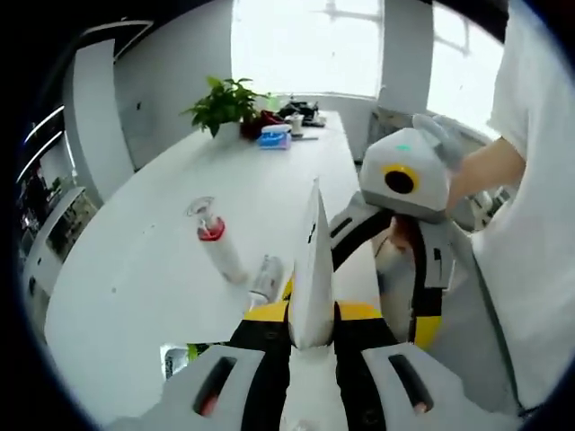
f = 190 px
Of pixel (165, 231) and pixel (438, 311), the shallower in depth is pixel (438, 311).
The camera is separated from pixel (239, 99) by seven hundred twenty-four millimetres.
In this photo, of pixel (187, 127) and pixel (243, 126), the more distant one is pixel (187, 127).
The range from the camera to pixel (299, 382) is one hundred ninety-five millimetres.
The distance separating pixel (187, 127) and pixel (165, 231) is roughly two thousand four hundred ten millimetres.
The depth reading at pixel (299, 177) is five hundred ninety-two millimetres.
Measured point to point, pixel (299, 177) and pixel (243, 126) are five hundred seventy-two millimetres apart.
